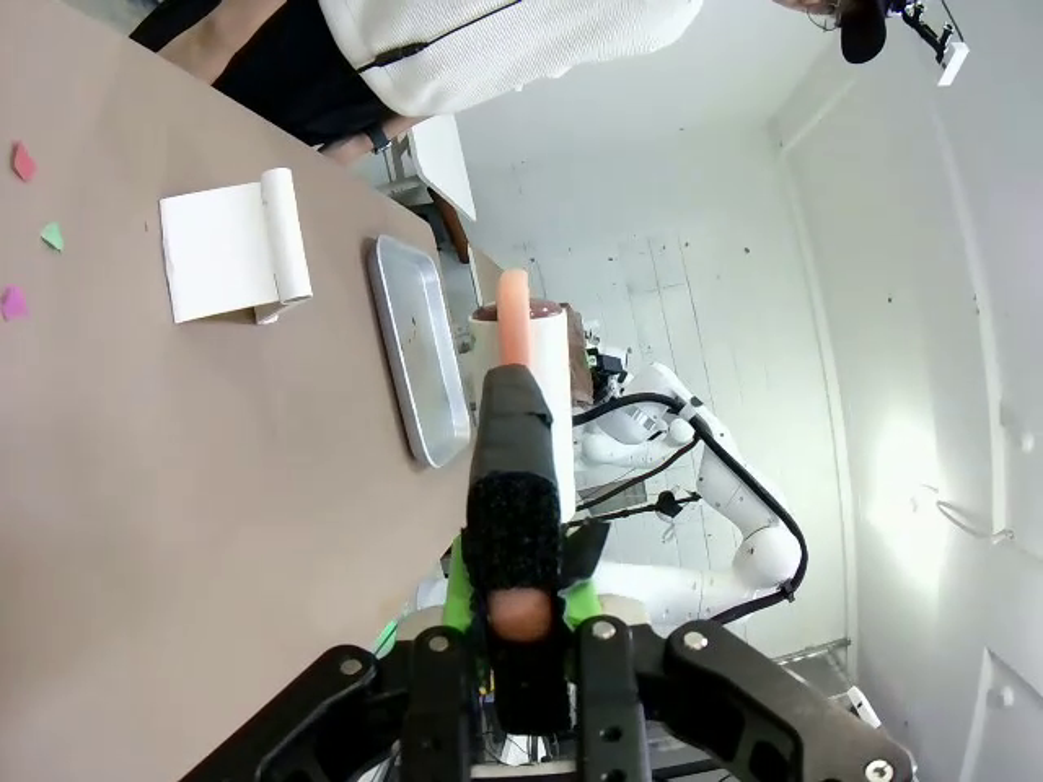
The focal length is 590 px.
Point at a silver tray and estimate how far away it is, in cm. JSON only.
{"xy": [403, 276], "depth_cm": 97.4}
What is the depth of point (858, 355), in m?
3.537
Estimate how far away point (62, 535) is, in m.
0.253
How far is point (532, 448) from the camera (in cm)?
12.9
